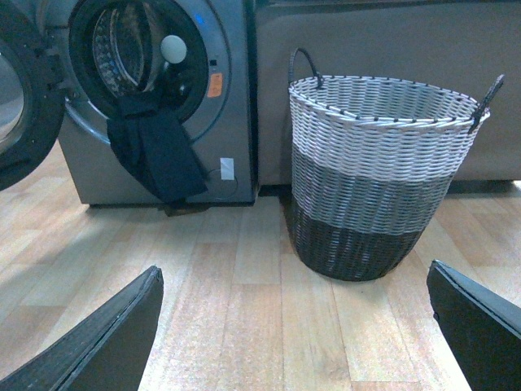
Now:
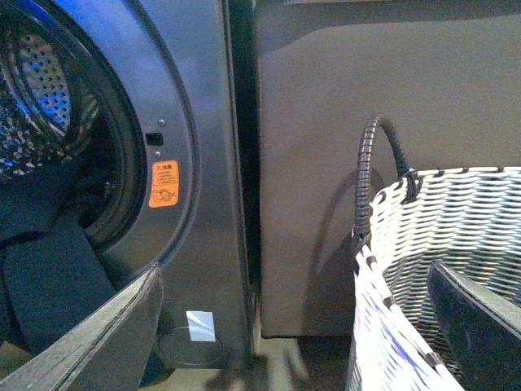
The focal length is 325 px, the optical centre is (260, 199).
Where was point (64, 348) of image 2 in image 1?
on the gripper
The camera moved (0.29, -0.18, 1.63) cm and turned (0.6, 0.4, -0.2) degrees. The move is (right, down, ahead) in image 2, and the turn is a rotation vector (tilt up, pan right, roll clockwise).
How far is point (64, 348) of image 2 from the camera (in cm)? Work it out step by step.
In image 1: it moves with the camera, so can't triangulate
Depth by eye ≈ 6.8 cm
